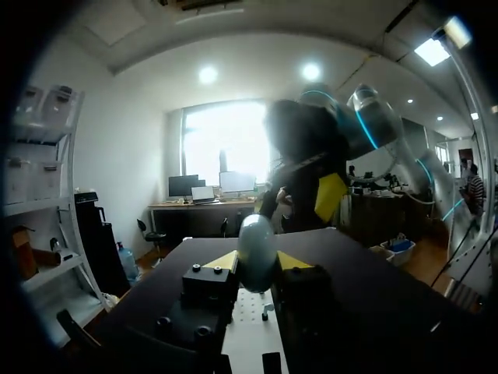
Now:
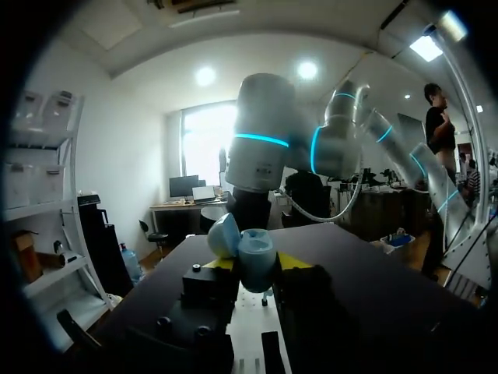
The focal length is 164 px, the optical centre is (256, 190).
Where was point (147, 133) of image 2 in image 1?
[147, 131]
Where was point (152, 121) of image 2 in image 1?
[153, 119]
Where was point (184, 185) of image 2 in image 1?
[183, 185]
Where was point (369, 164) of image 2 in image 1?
[372, 167]
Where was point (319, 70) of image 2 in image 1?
[322, 72]
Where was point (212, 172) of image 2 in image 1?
[212, 172]
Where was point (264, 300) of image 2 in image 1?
[264, 314]
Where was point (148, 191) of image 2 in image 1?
[147, 189]
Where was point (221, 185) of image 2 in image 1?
[221, 186]
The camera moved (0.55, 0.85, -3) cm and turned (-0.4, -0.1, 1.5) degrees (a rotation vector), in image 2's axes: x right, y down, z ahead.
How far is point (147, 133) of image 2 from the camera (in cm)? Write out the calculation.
Match in image 1: (147, 131)
Lens distortion: too large to triangulate
Depth ≈ 214.2 cm
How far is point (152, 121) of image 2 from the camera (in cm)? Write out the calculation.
Match in image 1: (153, 119)
Lens distortion: too large to triangulate
Depth ≈ 225.2 cm
